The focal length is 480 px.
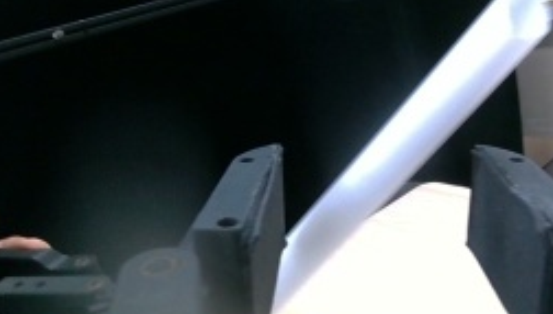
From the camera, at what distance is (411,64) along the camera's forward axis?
5.081ft

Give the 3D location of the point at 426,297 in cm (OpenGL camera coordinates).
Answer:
(15.3, -14.2, -46.7)

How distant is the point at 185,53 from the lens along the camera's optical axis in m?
1.327

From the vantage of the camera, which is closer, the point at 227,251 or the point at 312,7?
the point at 227,251

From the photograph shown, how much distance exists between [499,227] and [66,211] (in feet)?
4.201

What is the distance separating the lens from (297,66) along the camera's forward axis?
150.2cm

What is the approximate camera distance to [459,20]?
1.375 meters

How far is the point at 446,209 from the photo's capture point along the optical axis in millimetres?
612

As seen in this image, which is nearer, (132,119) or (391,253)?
(391,253)

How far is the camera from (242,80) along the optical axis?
142.1 cm

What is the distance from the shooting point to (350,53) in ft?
5.218

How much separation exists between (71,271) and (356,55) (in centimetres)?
151.0

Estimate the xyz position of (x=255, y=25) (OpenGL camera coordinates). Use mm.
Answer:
(-57, 389, -1421)

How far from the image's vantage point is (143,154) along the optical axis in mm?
1311

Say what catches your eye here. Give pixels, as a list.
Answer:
- blurred strip [411, 126]

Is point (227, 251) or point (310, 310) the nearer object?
point (227, 251)

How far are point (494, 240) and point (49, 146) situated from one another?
1.249 meters

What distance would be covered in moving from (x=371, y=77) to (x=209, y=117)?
0.603 meters
